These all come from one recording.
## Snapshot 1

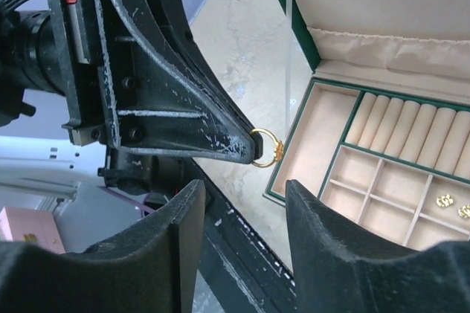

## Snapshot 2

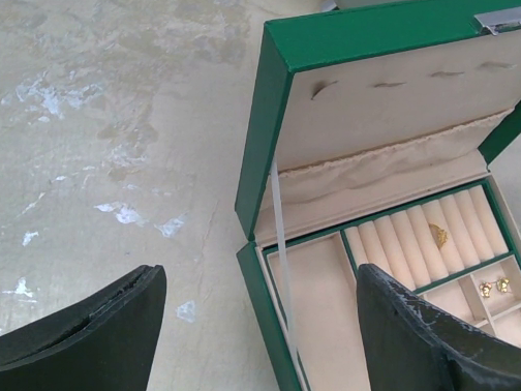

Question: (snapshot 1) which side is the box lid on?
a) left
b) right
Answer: b

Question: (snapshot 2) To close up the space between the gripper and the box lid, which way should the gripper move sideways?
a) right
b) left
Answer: a

